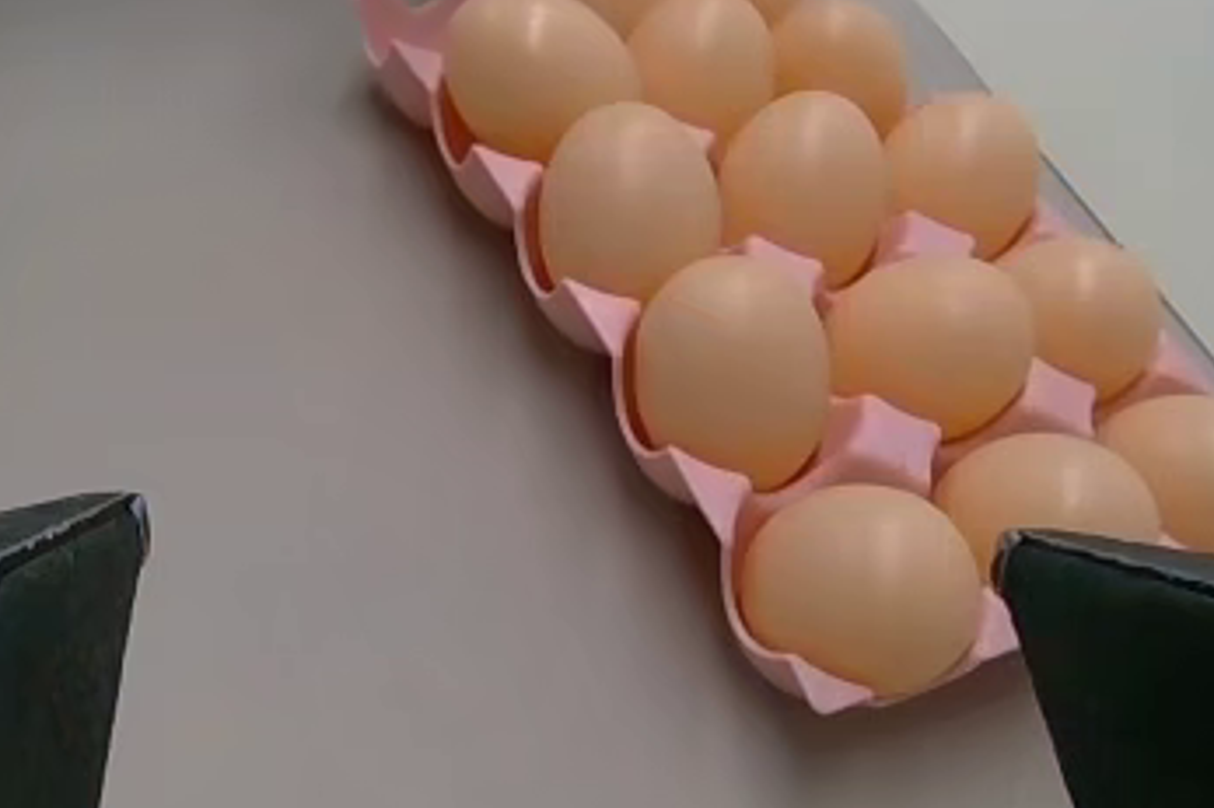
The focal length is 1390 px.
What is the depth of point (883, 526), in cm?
24.5
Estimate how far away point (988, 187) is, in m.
0.327
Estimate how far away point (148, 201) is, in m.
0.322
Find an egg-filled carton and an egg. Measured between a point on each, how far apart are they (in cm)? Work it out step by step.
Egg-filled carton: at (876, 442), depth ~ 27.1 cm
Egg: at (729, 348), depth ~ 26.6 cm
Difference in the image plane ~ 3.5 cm
Depth difference = 27.1 - 26.6 = 0.5 cm
Distance = sqrt(difference in the image plane**2 + depth difference**2) = sqrt(3.5**2 + 0.5**2) = 3.5 cm
